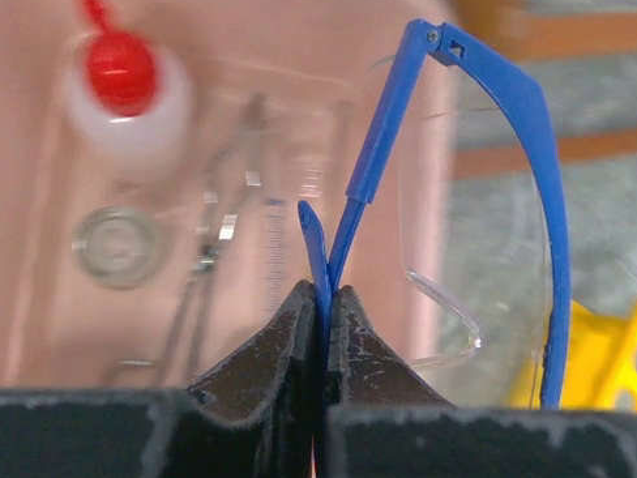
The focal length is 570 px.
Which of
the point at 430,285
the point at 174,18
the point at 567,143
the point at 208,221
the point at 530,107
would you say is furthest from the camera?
the point at 567,143

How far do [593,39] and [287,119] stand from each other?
7.92 inches

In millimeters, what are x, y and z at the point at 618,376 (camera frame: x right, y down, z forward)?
(188, 86, 342)

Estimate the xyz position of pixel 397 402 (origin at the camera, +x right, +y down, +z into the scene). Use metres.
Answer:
(0.011, 0.022, 0.075)

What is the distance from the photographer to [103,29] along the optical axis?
234 millimetres

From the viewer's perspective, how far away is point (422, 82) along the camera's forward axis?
0.280 meters

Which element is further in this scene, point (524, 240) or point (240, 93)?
point (524, 240)

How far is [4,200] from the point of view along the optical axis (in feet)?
0.899

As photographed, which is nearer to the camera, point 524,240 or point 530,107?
point 530,107

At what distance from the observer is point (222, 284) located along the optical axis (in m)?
0.376

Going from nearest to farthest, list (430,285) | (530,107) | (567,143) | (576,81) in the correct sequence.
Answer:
(530,107), (430,285), (567,143), (576,81)

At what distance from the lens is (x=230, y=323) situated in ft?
1.232

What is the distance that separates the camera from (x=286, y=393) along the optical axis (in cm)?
8.0

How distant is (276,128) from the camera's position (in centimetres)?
39.3

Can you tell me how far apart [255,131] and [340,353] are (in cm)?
31.2

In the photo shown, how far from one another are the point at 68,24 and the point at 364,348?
0.272 metres

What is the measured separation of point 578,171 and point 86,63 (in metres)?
0.381

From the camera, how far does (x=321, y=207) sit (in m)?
0.393

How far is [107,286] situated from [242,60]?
164 millimetres

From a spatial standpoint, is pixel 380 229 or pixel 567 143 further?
pixel 567 143

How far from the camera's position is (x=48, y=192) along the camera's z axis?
0.329 m

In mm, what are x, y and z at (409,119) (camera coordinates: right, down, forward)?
(47, -62, 288)

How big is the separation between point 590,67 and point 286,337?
462 mm
